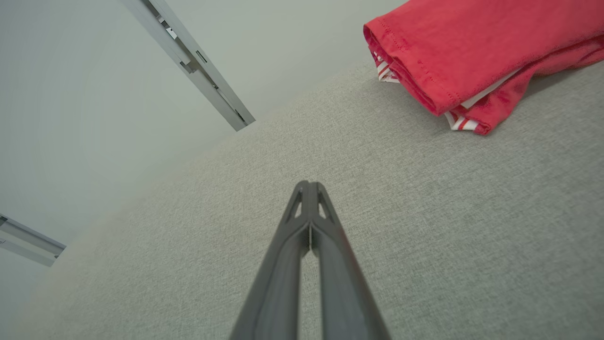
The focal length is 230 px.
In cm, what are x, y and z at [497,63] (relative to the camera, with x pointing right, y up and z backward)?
(14.8, 8.2, -17.2)

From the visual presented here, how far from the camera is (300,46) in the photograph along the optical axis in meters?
0.642

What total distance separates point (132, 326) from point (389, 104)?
1.164ft

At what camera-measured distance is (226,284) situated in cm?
20.5

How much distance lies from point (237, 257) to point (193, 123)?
2.061 feet

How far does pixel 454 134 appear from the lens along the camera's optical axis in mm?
192

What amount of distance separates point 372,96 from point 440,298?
22.5cm

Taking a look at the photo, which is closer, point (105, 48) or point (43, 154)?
point (105, 48)

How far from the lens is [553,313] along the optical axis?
0.106 metres

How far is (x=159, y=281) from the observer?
24.8 cm

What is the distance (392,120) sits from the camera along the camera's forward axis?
23.8 cm

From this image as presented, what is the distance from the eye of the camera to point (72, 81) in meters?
0.604

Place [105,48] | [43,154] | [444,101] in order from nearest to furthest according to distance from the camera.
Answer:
[444,101] < [105,48] < [43,154]

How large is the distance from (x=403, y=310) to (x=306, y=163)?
16.1 centimetres

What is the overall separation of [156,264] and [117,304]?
0.063 meters

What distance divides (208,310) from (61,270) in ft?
1.510

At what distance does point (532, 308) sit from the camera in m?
0.111

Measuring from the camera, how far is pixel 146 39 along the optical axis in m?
0.577

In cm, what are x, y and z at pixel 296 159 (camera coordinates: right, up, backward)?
(-0.7, 1.2, -27.0)

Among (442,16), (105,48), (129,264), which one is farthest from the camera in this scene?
(105,48)

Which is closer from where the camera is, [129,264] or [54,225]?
[129,264]

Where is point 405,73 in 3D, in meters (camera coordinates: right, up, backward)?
(0.096, 0.090, -0.215)

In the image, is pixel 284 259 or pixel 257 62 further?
pixel 257 62
